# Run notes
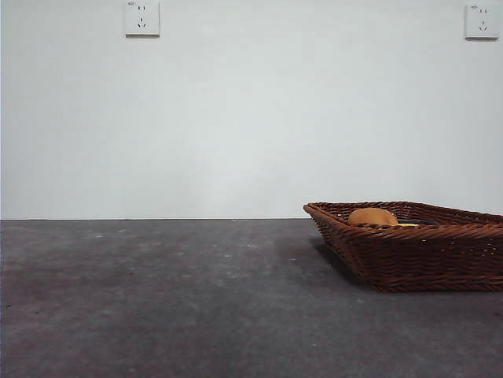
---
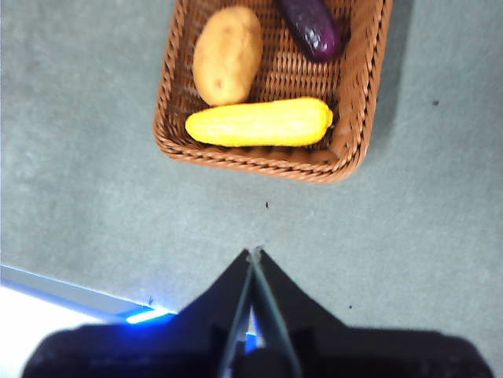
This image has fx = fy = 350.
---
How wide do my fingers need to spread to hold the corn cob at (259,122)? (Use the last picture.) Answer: 0.038 metres.
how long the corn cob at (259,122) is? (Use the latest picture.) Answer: 0.132 metres.
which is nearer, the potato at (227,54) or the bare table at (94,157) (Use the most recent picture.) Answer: The potato.
